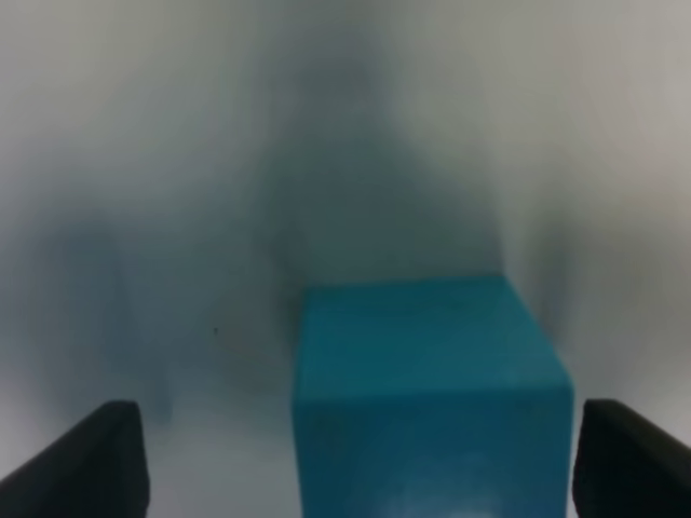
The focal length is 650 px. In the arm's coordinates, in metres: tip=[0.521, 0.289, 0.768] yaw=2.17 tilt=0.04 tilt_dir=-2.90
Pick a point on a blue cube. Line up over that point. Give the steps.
Blue cube: pixel (433, 399)
Going straight down, the gripper lands at: (369, 422)
Gap right in the picture: about 0.009 m
Gap up in the picture: about 0.018 m
Picture right, in the arm's axes = (cos(yaw), sin(yaw)) = (cos(2.17), sin(2.17)) = (-0.564, 0.826)
Picture up, in the arm's axes = (-sin(yaw), cos(yaw)) = (-0.826, -0.564)
Move = gap right * picture right + gap up * picture up = 0.009 * (-0.564, 0.826) + 0.018 * (-0.826, -0.564) = (-0.020, -0.003) m
Target = tip + move = (0.521, 0.289) + (-0.020, -0.003) = (0.501, 0.286) m
Distance to move = sqrt((-0.020)^2 + (-0.003)^2) = 0.02022 m
Lined up already (within 0.02 m)? 0.02022 >= 0.02, so no
